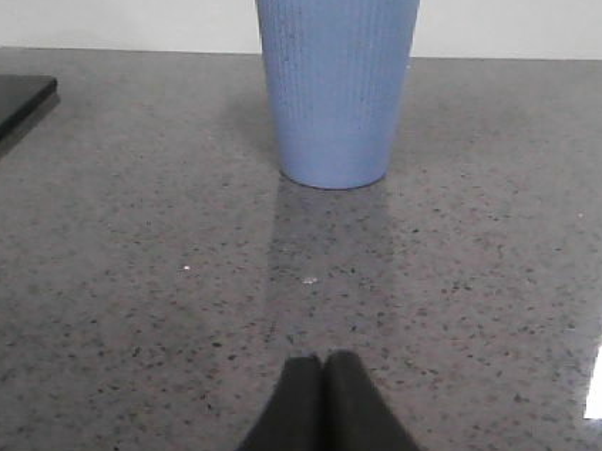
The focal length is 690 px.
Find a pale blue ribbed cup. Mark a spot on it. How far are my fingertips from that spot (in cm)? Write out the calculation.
Where the fingertips would meet: pixel (334, 406), depth ≈ 11.7 cm
Pale blue ribbed cup: pixel (336, 61), depth ≈ 29.9 cm
Ahead = object depth - fingertip depth = 29.9 - 11.7 = 18.2 cm
Right of the fingertips ≈ 0.2 cm
Down from the fingertips ≈ -9.8 cm
Distance = sqrt(ahead^2 + right^2 + down^2) = sqrt(18.2^2 + 0.2^2 + (-9.8)^2) = 20.7 cm
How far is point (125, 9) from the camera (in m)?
0.55
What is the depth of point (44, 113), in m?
0.43
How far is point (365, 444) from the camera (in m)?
0.09
